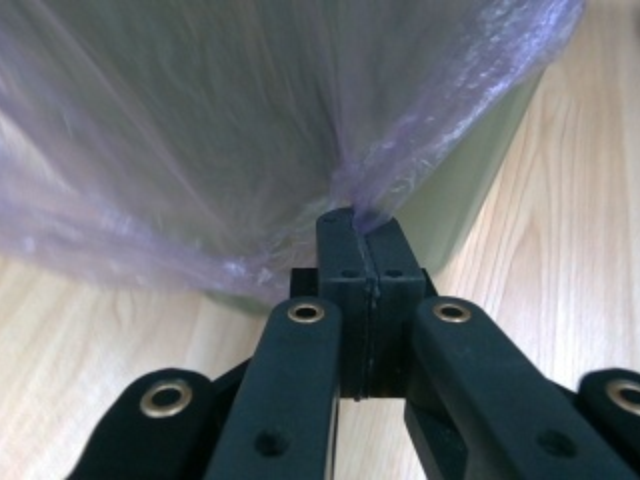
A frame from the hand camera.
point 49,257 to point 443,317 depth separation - 13.1 cm
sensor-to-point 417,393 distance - 8.1 cm
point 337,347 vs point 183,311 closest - point 337,347
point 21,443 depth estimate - 15.5 cm
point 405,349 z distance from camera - 8.5 cm
